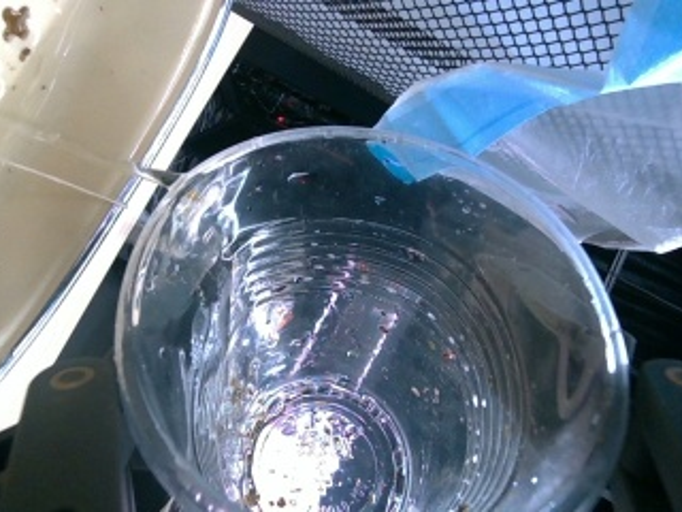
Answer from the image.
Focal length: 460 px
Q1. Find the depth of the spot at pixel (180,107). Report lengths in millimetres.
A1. around 110 mm

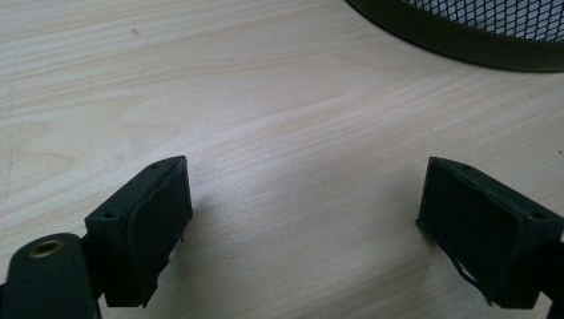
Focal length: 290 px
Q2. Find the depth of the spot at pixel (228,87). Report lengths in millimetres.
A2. around 128 mm

